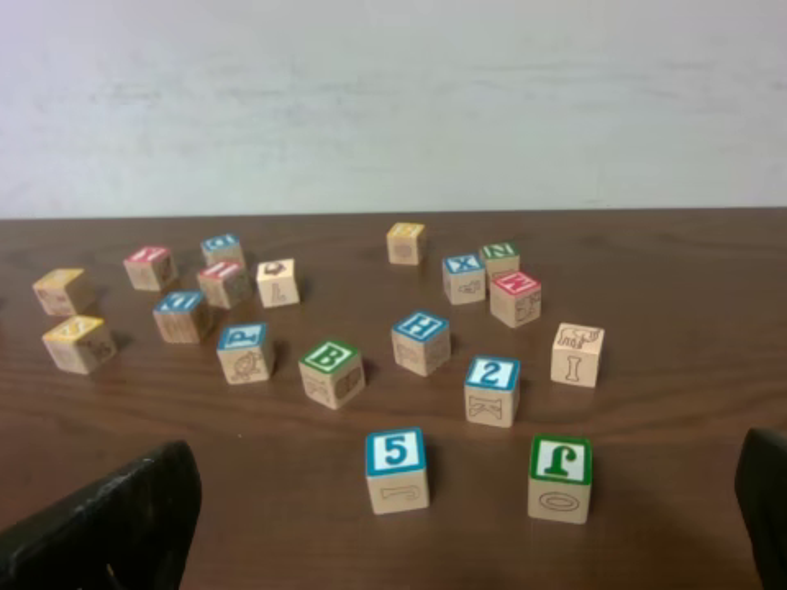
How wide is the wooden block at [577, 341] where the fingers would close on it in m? 0.029 metres.
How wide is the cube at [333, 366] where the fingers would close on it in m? 0.044 metres.
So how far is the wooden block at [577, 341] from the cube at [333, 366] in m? 0.158 metres.
